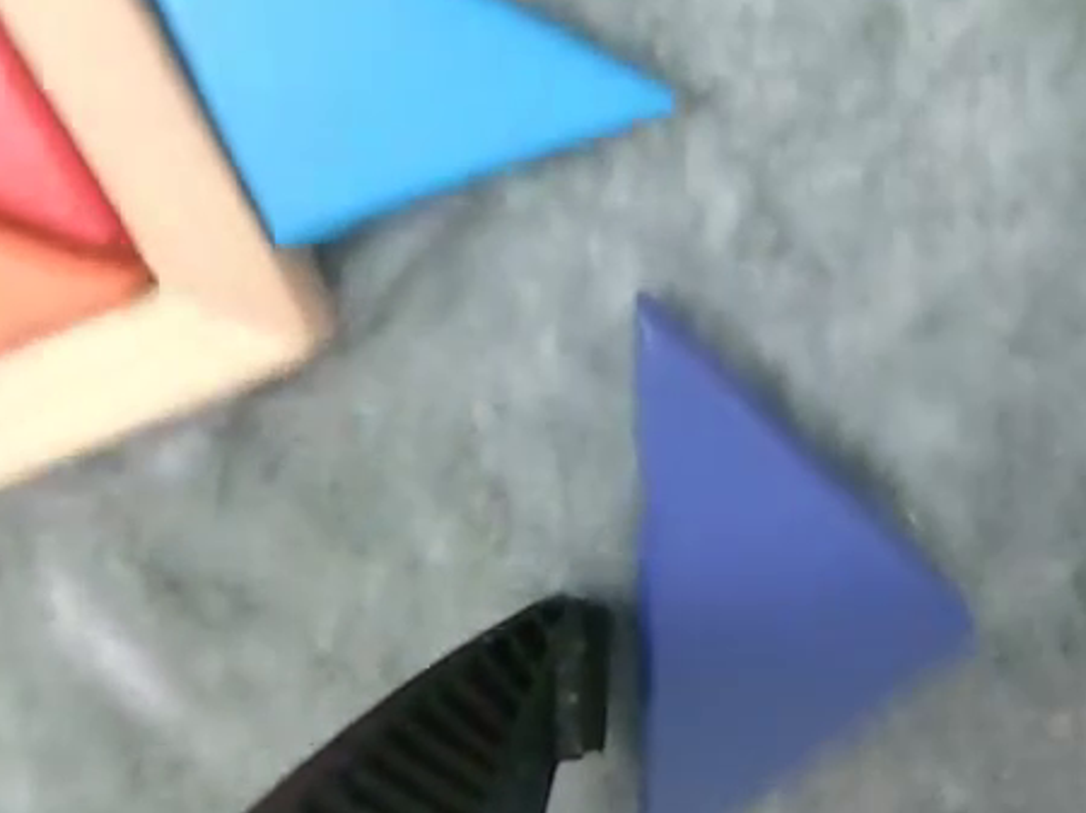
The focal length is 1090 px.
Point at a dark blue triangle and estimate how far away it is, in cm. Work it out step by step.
Position in the image: (746, 580)
Endpoints: (638, 586), (954, 586)
Size in the image = 954 - 638 = 316 px
True size ≈ 3.3 cm
Distance from the camera = focal length * true size / size in the image = 1090 * 3.3 / 316 = 11.4 cm
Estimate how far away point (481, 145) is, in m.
0.089
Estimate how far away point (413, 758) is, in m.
0.095
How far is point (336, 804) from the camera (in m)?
0.089
